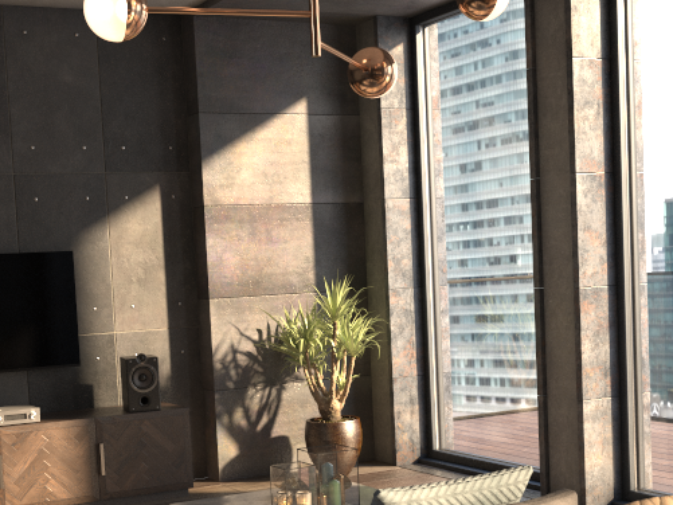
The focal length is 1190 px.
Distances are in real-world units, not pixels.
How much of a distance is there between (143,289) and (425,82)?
7.62ft

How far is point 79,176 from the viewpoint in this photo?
7505 millimetres

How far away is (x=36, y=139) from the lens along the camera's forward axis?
7381 mm

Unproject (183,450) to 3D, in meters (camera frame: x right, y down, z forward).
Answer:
(-0.94, 1.22, 7.22)

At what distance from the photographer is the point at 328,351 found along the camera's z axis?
8112 mm

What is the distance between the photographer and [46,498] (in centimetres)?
679

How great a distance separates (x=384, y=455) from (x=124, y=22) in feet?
16.9

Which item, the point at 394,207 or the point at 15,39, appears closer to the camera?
the point at 15,39

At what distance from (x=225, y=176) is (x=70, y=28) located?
1.32 metres

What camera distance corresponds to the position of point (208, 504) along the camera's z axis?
537 centimetres

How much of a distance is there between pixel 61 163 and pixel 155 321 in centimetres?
117

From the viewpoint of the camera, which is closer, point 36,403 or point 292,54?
point 36,403

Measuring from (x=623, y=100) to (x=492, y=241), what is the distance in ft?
4.56

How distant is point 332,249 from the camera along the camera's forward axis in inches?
321

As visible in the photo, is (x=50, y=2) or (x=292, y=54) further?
(x=292, y=54)

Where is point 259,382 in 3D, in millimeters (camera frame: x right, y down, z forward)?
(-511, 865, 7850)

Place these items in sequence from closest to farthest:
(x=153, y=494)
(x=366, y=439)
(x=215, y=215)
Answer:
(x=153, y=494) → (x=215, y=215) → (x=366, y=439)

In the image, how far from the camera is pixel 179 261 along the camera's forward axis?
781cm

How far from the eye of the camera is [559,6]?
6.44 m

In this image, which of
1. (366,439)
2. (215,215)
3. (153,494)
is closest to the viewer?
(153,494)

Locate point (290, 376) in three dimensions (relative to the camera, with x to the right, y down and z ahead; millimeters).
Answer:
(-294, 800, 7585)

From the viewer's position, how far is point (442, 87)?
7876 mm

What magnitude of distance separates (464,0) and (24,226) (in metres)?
3.96
